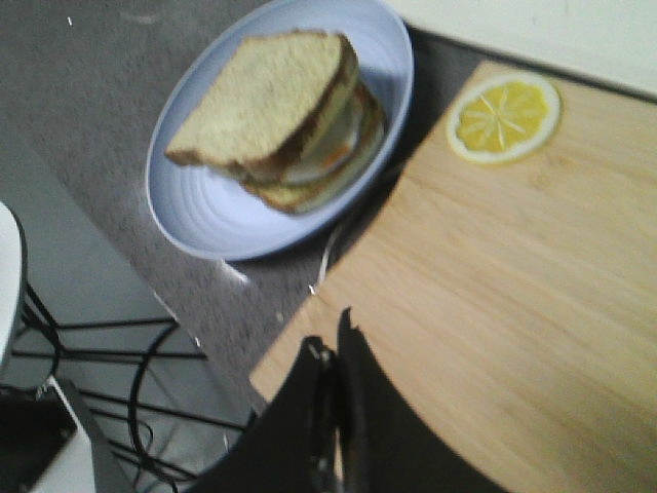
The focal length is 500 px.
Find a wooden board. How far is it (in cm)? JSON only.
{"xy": [498, 287], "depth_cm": 24.5}
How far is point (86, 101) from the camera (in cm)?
54.5
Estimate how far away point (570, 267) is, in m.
0.232
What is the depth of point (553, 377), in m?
0.219
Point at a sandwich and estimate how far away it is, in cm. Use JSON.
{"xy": [288, 122], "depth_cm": 28.7}
